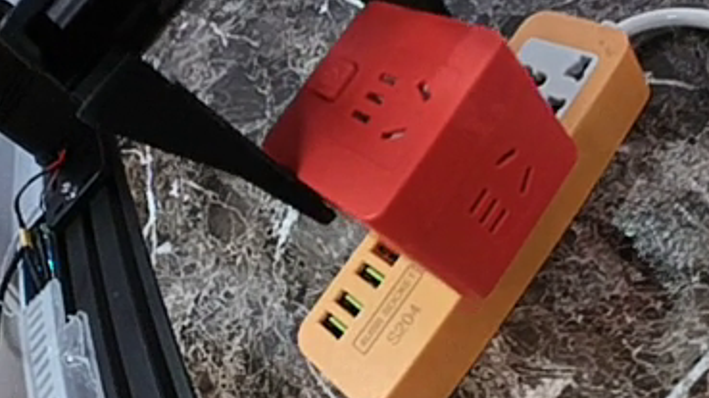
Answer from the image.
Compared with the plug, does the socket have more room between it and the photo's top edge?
Yes.
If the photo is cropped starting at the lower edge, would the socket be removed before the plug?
Yes.
